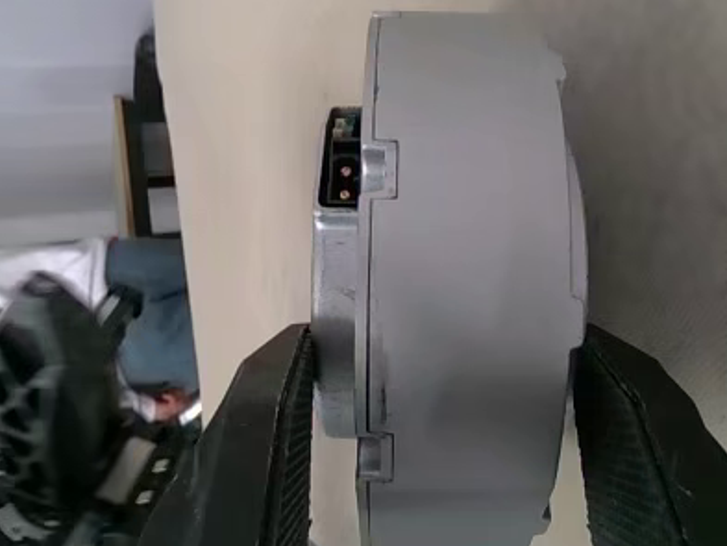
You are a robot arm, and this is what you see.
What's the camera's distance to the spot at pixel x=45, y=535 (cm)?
around 20.2 cm
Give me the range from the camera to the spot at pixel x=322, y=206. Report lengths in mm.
around 94 mm
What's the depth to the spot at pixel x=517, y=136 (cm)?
around 8.5 cm
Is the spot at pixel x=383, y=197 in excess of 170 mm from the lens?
nope
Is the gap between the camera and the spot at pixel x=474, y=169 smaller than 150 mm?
yep
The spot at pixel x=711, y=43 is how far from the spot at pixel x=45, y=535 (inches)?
around 7.9 in
